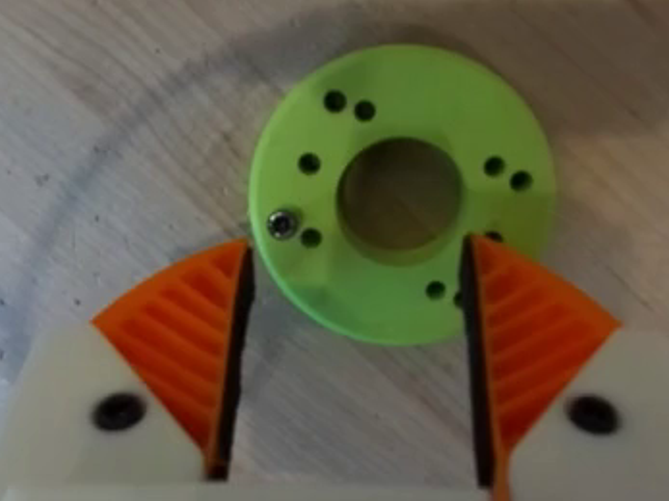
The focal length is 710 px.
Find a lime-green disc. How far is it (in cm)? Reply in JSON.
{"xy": [398, 91], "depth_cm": 20.2}
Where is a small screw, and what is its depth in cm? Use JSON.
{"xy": [282, 222], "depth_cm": 20.5}
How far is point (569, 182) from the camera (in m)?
0.221
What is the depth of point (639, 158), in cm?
21.9
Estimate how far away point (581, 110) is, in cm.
21.7
